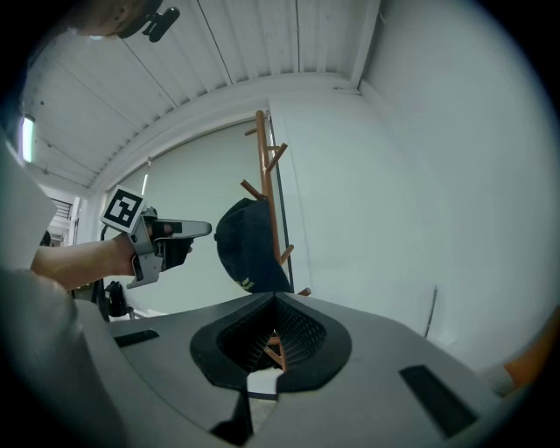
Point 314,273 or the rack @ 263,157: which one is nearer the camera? rack @ 263,157
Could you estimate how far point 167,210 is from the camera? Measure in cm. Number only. 101.9
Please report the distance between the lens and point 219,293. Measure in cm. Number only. 87.4
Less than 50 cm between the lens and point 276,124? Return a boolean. False
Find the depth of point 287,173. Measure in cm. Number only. 74.7
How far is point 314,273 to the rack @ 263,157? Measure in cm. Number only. 59.9
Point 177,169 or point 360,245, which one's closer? point 360,245
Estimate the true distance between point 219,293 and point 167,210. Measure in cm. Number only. 89.9
